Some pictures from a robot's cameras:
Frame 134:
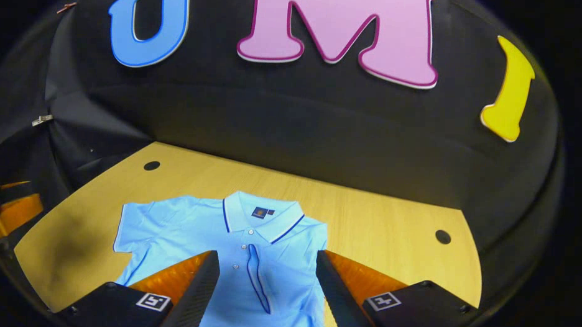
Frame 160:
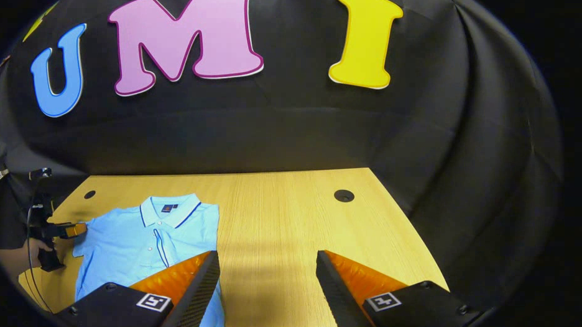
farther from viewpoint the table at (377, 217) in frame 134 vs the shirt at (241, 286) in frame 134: The table
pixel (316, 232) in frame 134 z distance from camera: 376mm
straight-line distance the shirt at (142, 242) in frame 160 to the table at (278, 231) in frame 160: 312mm
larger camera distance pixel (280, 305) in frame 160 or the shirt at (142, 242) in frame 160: The shirt at (142, 242) in frame 160
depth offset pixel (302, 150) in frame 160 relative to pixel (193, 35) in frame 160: 265mm
